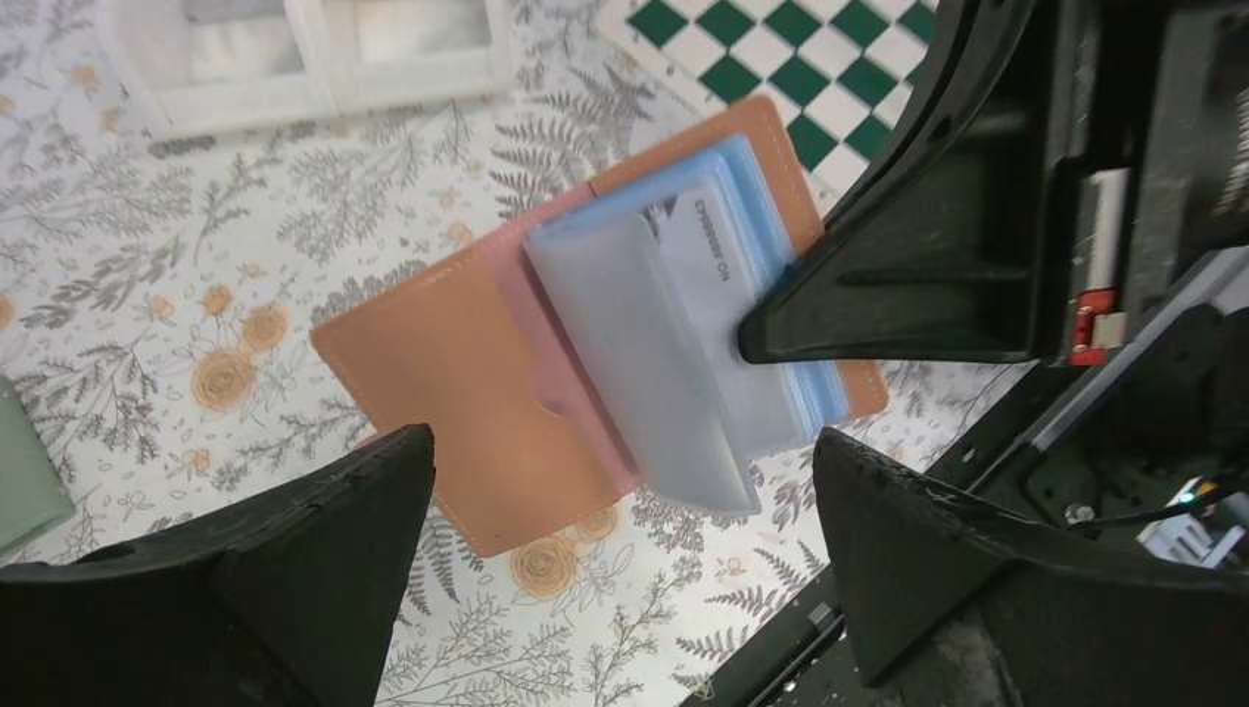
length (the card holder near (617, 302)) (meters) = 0.100
